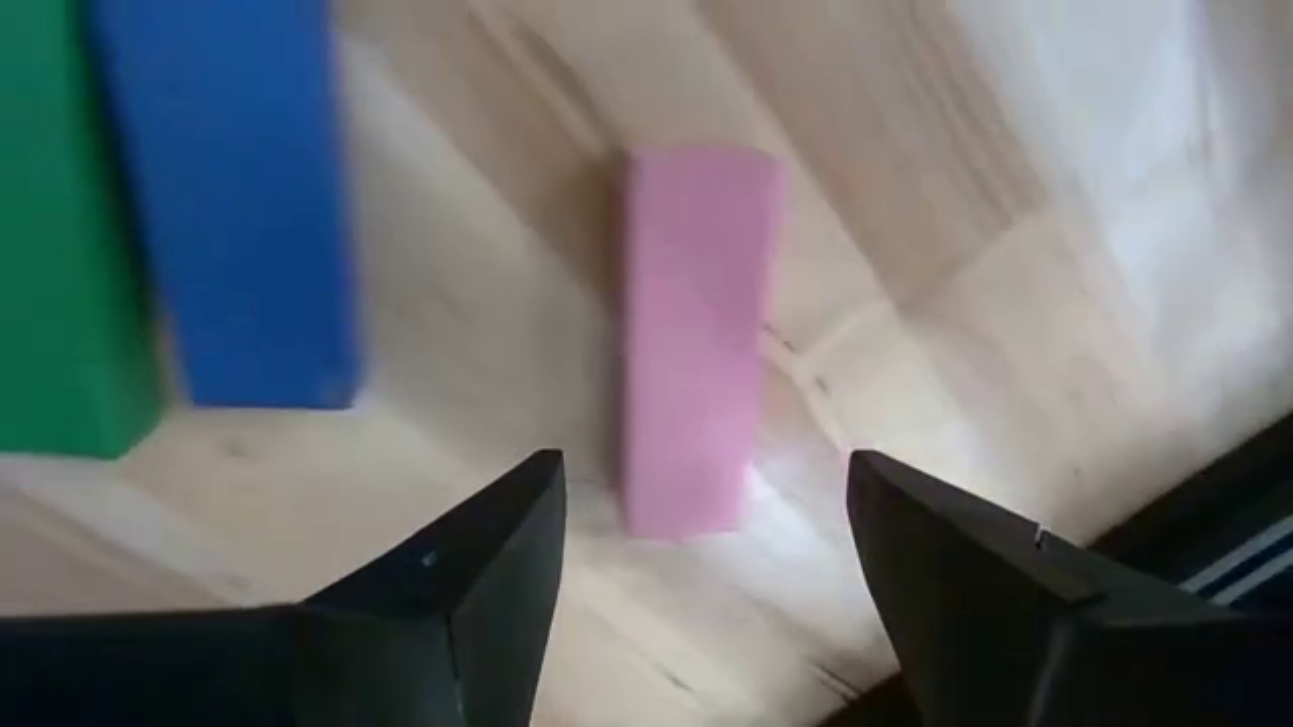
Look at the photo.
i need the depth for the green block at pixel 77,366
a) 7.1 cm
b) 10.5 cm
b

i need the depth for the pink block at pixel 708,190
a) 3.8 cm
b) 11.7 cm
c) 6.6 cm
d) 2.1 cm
b

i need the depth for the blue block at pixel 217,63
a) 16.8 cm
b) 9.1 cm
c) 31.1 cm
b

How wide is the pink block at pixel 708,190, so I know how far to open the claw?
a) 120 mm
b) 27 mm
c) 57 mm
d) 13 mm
b

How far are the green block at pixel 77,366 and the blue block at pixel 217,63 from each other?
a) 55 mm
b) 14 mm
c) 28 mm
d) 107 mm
a

